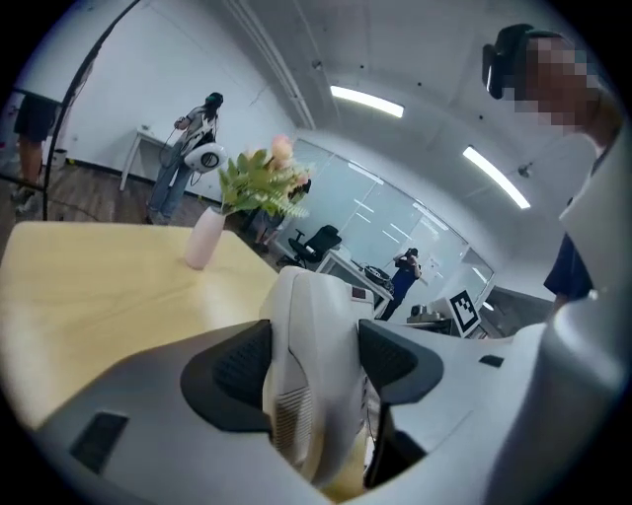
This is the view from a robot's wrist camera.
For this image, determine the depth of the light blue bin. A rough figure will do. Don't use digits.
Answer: Can't see any light blue bin
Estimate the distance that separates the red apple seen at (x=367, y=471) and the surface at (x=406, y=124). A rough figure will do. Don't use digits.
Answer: Not in the image
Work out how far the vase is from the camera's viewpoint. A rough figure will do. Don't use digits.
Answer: Twenty-seven centimetres
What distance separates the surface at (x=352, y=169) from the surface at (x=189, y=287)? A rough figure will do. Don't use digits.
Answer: Three hundred fifty-two centimetres
